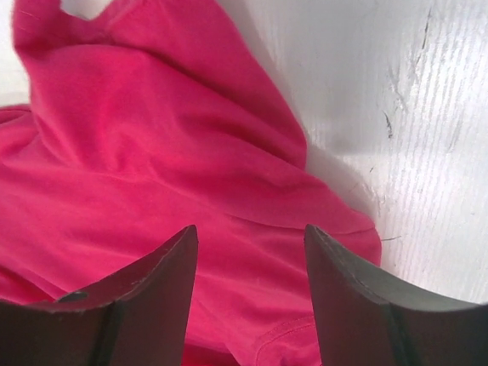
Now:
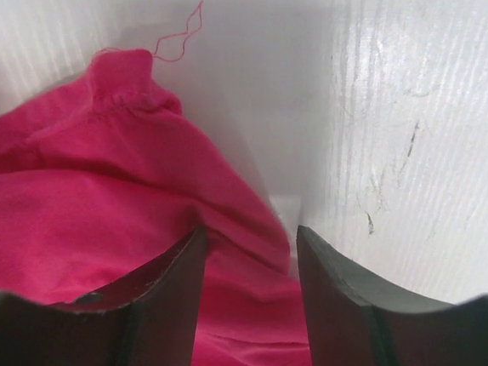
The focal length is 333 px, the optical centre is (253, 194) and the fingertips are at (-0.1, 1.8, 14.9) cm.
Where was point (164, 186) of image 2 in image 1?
[198, 77]
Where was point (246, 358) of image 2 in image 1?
[263, 246]
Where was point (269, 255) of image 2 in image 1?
[287, 148]
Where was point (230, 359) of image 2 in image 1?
[246, 246]
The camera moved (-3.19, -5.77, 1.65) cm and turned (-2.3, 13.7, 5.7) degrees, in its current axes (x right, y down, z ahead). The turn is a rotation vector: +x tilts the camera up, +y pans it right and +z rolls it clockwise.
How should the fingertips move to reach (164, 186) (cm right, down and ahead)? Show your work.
In image 1: (198, 77)
Lens distortion: small
Corrected for the turn = (198, 77) rotated by (2.3, -13.7, -5.7) degrees = (96, 63)
Parallax in y = 63 - 186 = -123 px
Pixels from centre = 63 - 194 = -131 px
Depth = (focal length × move down - pixels from centre × move ahead) / parallax = (333 × (-5.77) - (-131) × 1.65) / (-123) = (-1921.41 - (-216.15)) / (-123) = -1705.26 / (-123) = 13.9 cm
Right of the camera = (x - centre x) × depth / focal length = (164 - 253) × 13.9 / 333 = -3.7 cm
Down from the camera = (y - centre y) × depth / focal length = (186 - 194) × 13.9 / 333 = -0.3 cm
From the fingertips = (right, down, depth) - fingertips = (-3.7, -0.3, 13.9) - (-0.1, 1.8, 14.9) = (-3.6, -2.1, -1.0) cm
Is that point where the fingertips would close? no
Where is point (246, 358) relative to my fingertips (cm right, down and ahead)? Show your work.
In image 1: (263, 246)
Lens distortion: small
Corrected for the turn = (263, 246) rotated by (2.3, -13.7, -5.7) degrees = (187, 236)
Parallax in y = 236 - 358 = -122 px
Pixels from centre = 236 - 194 = 42 px
Depth = (focal length × move down - pixels from centre × move ahead) / parallax = (333 × (-5.77) - 42 × 1.65) / (-122) = (-1921.41 - 69.3) / (-122) = -1990.71 / (-122) = 16.3 cm
Right of the camera = (x - centre x) × depth / focal length = (246 - 253) × 16.3 / 333 = -0.3 cm
Down from the camera = (y - centre y) × depth / focal length = (358 - 194) × 16.3 / 333 = 8.0 cm
From the fingertips = (right, down, depth) - fingertips = (-0.3, 8.0, 16.3) - (-0.1, 1.8, 14.9) = (-0.2, 6.2, 1.4) cm
Is that point where the fingertips would close? no
